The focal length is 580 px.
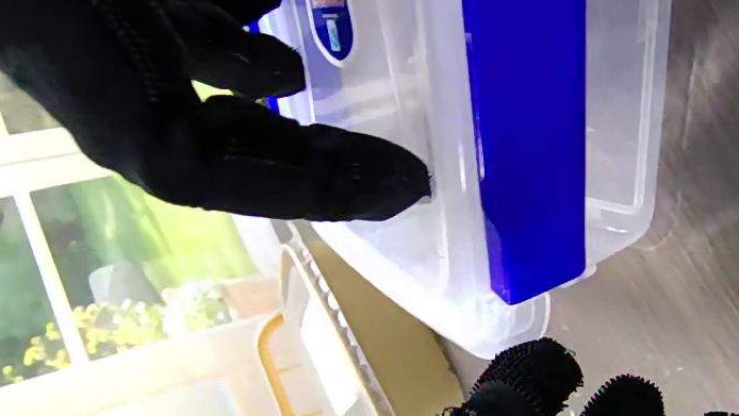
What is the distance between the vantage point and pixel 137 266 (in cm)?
61.1

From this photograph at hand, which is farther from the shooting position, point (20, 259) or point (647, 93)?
point (20, 259)

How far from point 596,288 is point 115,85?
16.1 centimetres

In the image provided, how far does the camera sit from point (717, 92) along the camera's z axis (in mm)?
141

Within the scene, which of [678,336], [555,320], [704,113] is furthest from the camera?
[555,320]

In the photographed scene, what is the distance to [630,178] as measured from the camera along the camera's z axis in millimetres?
155

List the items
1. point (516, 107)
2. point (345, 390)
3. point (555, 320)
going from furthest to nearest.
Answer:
point (345, 390) > point (555, 320) > point (516, 107)

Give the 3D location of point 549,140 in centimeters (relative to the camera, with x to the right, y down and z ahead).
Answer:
(4.0, -1.5, 12.9)

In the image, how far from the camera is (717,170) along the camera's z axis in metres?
0.145

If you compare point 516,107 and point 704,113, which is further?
point 704,113

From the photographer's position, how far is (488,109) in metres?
0.121

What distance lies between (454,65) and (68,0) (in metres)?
0.064

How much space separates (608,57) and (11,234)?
60.8 cm

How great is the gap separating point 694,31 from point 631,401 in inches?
3.72

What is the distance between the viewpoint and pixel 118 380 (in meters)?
0.541

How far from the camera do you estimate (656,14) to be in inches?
5.67

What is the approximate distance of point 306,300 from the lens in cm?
38.0

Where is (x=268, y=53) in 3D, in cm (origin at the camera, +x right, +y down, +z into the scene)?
(-2.9, -4.5, 19.3)

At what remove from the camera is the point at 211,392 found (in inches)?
21.55

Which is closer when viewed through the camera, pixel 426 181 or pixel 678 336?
pixel 426 181

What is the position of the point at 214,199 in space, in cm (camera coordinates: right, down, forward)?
(-3.0, -0.1, 12.3)

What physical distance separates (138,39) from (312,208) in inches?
1.67

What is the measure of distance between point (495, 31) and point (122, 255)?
1.866 feet
